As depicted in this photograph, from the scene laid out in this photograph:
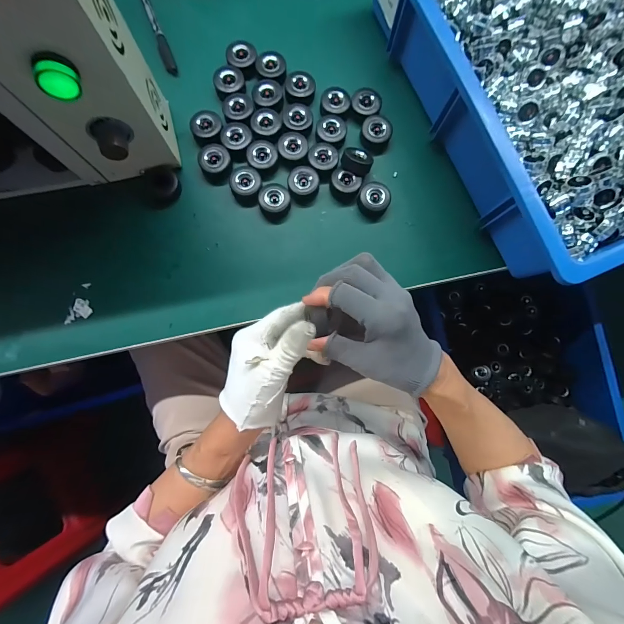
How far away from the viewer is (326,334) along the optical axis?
299 millimetres

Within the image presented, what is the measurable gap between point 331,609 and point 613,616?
164 millimetres

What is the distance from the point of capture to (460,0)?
32.7 cm

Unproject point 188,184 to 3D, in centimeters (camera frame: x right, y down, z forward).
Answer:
(-14.9, -15.4, 37.3)

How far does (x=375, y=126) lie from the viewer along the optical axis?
0.374 metres

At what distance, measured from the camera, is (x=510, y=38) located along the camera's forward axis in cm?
32.8

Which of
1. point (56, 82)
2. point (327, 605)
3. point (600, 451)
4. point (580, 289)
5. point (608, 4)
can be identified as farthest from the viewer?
point (580, 289)

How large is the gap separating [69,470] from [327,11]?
3.531 ft

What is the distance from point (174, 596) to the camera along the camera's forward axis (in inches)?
8.63

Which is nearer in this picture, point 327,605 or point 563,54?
point 327,605

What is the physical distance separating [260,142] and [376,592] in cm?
43.1

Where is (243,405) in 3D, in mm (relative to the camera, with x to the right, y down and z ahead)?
(-63, 86, 283)

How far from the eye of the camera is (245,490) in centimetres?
29.3

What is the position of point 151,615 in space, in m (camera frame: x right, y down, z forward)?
(-0.109, 0.206, 0.210)

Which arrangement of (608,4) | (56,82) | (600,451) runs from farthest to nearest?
(600,451), (608,4), (56,82)

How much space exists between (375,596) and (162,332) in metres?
0.304

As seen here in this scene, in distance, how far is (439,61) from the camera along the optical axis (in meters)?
0.323

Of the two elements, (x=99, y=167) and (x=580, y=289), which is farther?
(x=580, y=289)

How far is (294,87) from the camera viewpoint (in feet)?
1.245

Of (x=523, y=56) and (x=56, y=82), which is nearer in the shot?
(x=56, y=82)

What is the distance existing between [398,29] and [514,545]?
517 mm

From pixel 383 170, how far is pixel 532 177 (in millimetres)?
158

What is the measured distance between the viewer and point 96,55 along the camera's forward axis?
23.0 cm
